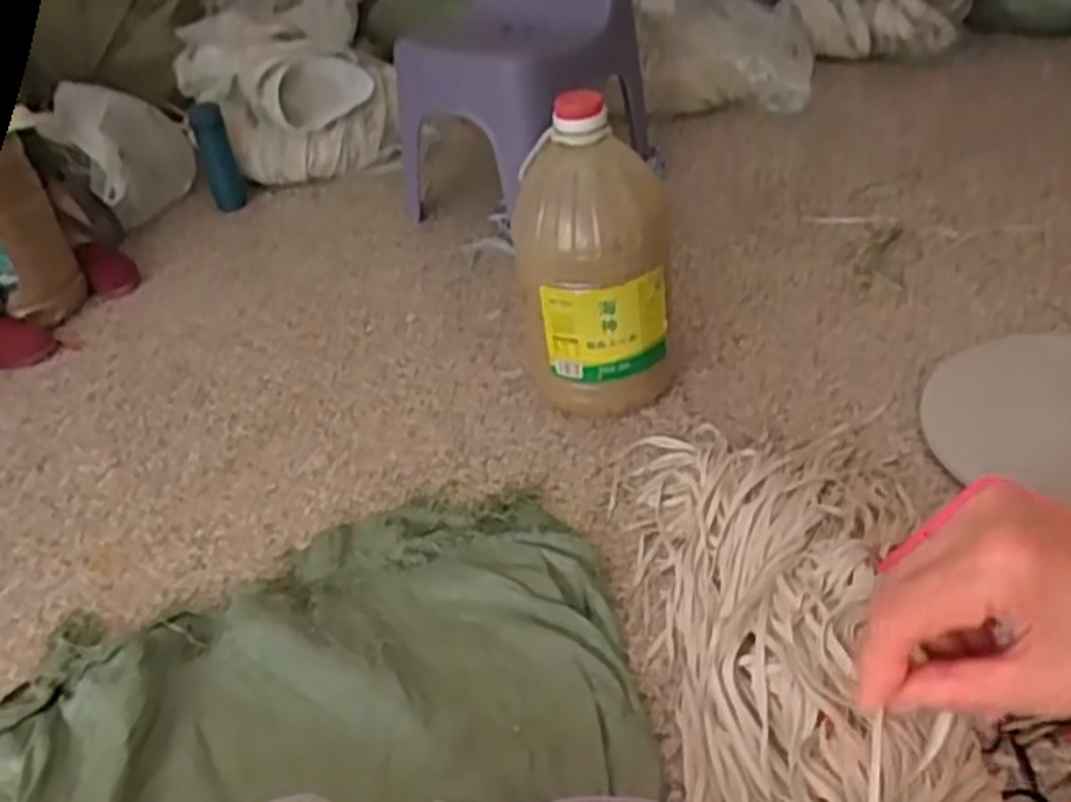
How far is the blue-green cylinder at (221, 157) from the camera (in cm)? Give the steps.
Opposite edges: (199, 103), (237, 210)
Actual size ≈ 19.5 cm
Size in pixels = √((237 - 199)² + (210 - 103)²) = 114 px
Focal length ≈ 940 px
Depth = focal length · actual size / size in pixels = 940 · 19.5 / 114 = 160.8 cm
